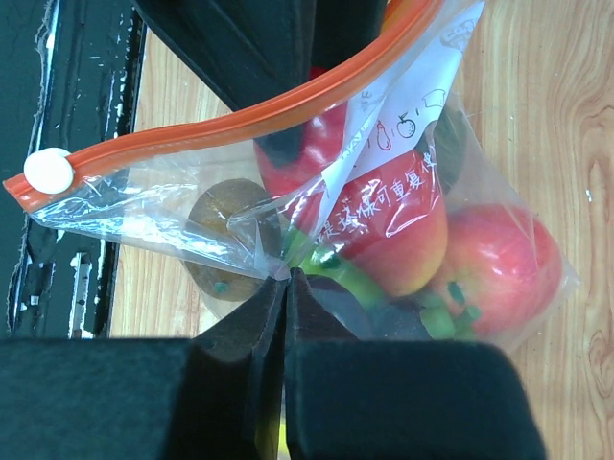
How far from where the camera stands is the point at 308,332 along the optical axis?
0.273 ft

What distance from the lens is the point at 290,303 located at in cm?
10.5

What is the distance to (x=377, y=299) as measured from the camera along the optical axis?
0.176 meters

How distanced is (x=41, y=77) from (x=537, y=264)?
15.06 inches

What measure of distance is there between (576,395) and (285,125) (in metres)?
0.287

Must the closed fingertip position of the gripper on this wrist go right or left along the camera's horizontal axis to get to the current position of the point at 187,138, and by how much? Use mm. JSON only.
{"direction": "left", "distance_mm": 32}

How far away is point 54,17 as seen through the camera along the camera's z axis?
0.308 m

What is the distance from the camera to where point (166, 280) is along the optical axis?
28.4 cm

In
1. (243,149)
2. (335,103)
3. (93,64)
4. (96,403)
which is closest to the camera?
(96,403)

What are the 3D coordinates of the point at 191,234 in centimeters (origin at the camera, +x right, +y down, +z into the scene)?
(-4.4, 0.3, 14.5)

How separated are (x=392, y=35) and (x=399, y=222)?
0.243 ft

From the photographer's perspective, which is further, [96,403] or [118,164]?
[118,164]

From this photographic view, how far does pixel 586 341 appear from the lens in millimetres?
265

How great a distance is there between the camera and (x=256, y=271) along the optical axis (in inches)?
5.69

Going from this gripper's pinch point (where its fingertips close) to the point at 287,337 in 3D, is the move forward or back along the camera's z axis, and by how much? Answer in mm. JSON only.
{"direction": "back", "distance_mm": 69}

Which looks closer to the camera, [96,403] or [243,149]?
[96,403]

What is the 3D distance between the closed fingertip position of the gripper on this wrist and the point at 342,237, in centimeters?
2.9

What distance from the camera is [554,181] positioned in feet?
0.911

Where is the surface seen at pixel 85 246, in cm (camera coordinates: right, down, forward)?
(-17.1, 1.5, 28.9)

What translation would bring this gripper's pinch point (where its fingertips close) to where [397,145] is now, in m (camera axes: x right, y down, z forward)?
(0.045, -0.053, 0.004)

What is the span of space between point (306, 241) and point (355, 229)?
0.078 feet

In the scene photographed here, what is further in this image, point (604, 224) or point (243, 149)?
point (604, 224)

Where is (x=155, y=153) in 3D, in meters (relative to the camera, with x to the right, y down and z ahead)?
(-0.051, -0.026, 0.129)

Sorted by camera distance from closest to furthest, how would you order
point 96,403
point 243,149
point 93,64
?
point 96,403 → point 243,149 → point 93,64

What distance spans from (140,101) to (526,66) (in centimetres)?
30.7

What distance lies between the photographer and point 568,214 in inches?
10.82

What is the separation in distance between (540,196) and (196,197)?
0.255m
